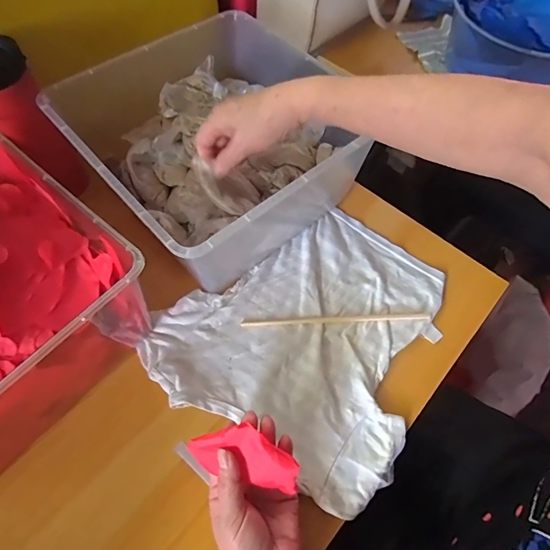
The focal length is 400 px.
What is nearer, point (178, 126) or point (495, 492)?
point (495, 492)

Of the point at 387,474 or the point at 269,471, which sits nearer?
the point at 269,471

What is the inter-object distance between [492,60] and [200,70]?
0.416m

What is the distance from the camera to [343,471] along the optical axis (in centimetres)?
40.4

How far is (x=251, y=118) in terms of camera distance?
39.5 centimetres

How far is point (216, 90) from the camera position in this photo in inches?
22.63

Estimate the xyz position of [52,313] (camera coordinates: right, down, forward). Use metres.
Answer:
(-0.212, 0.037, 0.395)

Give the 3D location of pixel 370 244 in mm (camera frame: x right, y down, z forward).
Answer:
(130, -41, 542)

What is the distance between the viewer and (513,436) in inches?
17.28

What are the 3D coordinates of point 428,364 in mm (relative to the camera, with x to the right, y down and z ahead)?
(180, 104, 460)

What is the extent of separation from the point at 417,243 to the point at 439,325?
12.1 cm

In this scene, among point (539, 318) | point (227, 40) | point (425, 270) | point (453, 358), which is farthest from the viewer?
point (539, 318)

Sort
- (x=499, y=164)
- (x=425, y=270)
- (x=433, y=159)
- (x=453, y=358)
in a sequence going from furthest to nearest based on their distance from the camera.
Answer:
(x=425, y=270)
(x=453, y=358)
(x=433, y=159)
(x=499, y=164)

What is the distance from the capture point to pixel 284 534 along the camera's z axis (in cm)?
35.0

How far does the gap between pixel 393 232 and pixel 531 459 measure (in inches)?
12.09

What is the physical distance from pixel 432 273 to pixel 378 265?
70 millimetres

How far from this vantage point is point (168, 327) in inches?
18.63

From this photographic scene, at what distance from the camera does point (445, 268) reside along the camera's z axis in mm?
526

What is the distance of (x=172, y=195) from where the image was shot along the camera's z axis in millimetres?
520

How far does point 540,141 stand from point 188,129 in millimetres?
393

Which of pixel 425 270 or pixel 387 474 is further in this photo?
pixel 425 270

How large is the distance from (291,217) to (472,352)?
1.945 ft

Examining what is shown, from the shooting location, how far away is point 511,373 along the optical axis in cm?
76.8
